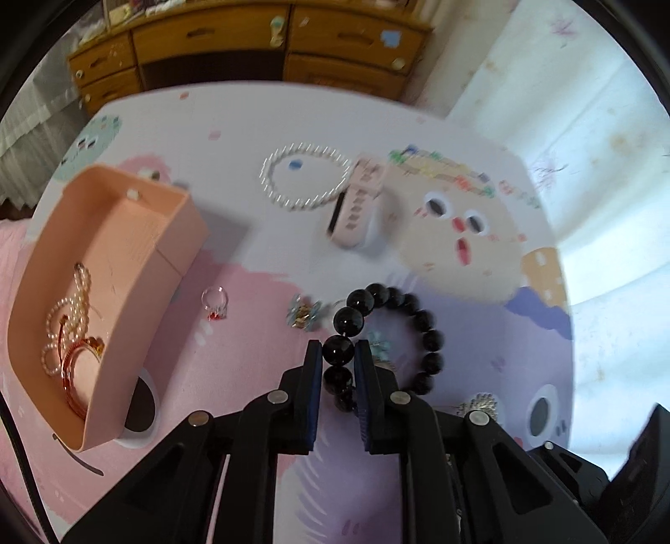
How much more depth does point (506, 283) have than point (250, 293)? No need to be exact. 4cm
I'm trying to figure out if point (192, 420) or point (420, 337) is closer to the camera. Which? point (192, 420)
So how far is point (192, 420) from point (250, 293)? No need to be exact. 10cm
Can you tell how far point (270, 458) is from the camera? No need to be exact. 6cm
From the camera, how far is point (393, 159)? No need to be exact. 22cm
